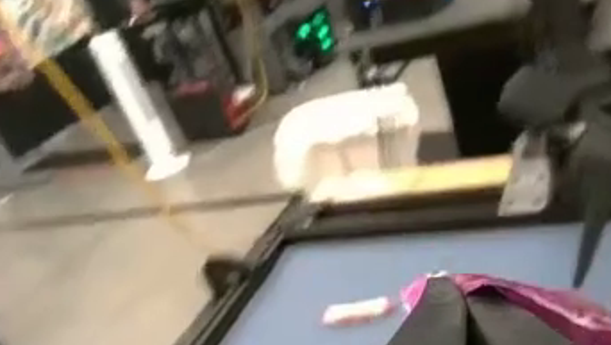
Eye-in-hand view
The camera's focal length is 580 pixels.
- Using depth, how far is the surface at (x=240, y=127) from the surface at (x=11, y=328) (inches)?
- about 78.3 inches
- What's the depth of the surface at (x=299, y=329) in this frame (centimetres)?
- about 59.2 centimetres
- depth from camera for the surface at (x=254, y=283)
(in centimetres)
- about 69.4 centimetres
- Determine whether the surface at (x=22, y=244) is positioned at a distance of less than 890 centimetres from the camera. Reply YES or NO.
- YES
